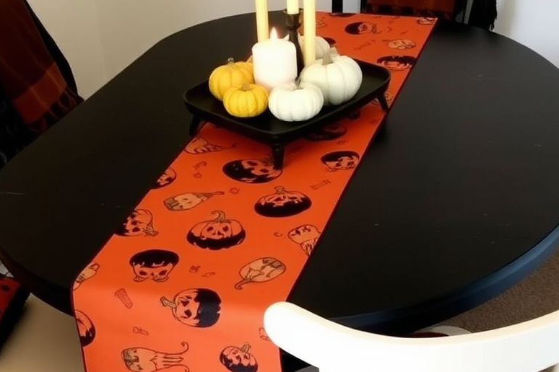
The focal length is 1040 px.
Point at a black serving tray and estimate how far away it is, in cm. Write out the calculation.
Pixel: (284, 128)
Edge pixels: (192, 126), (385, 98)
Span in pixels = √((385 - 192)² + (126 - 98)²) = 195 px
Physical span ≈ 36.9 cm
Distance from the camera = focal length × physical span / span in pixels = 1040 × 36.9 / 195 = 196.8 cm
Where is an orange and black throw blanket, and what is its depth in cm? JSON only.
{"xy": [6, 60], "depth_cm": 257.6}
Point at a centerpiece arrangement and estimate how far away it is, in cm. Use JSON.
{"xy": [287, 71], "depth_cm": 198.1}
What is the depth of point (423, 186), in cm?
183.0
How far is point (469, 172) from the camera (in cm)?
185.5
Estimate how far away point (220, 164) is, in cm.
194.8
